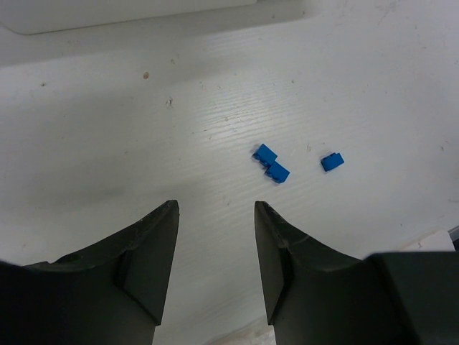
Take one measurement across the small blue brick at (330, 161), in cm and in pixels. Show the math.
Physical size ≈ 1.8 cm
Edges: (322, 166), (341, 156)
Size in the image = √((341 - 322)² + (166 - 156)²) = 21 px
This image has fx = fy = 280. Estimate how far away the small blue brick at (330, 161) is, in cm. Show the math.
Distance from the camera = focal length · physical size / size in the image = 280 · 1.8 / 21 = 24.0 cm
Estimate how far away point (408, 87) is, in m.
0.279
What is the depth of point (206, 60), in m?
0.228
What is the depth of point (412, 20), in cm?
29.7
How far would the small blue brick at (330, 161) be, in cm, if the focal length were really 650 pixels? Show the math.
Distance from the camera = focal length · physical size / size in the image = 650 · 1.8 / 21 = 55.7 cm
